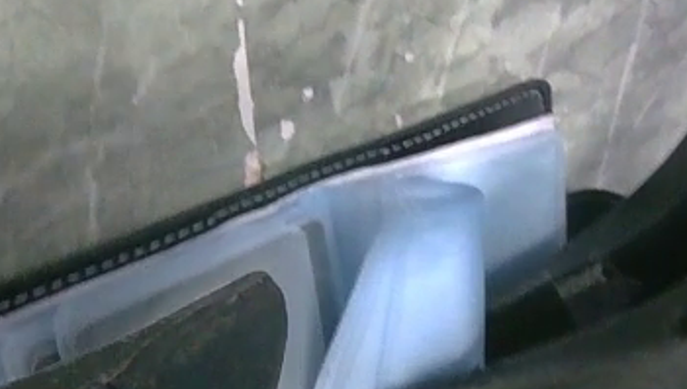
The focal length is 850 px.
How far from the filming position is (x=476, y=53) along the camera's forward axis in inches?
8.52

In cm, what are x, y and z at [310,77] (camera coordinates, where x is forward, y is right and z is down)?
(18.9, -0.6, -2.5)

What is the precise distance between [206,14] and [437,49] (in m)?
0.06

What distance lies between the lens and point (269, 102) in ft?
0.61

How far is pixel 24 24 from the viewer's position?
0.506 feet

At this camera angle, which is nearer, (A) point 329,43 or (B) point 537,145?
(A) point 329,43

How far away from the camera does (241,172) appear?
0.18 metres

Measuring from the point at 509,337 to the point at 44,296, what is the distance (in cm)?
10.2

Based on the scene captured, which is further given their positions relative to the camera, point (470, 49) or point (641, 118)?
point (641, 118)

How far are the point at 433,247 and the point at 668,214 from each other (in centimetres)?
5.9

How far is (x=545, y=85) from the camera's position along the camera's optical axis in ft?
0.77

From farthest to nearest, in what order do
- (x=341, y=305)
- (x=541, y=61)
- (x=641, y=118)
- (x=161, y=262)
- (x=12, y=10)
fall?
(x=641, y=118) > (x=541, y=61) > (x=341, y=305) > (x=161, y=262) > (x=12, y=10)

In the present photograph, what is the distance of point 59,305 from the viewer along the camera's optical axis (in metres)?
0.17

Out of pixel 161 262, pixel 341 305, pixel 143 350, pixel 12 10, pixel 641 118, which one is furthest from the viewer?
pixel 641 118

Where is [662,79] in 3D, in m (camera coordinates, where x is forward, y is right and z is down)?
(0.271, 0.107, -0.039)

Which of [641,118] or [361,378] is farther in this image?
[641,118]

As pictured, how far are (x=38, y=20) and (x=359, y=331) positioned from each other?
0.277 feet

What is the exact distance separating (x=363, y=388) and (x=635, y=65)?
141 millimetres

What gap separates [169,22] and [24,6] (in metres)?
0.03

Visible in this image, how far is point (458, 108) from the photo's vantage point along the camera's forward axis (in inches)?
8.53

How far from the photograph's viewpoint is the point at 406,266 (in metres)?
0.18

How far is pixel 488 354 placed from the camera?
204 mm

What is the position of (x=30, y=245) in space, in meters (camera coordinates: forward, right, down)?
(0.164, -0.053, 0.009)
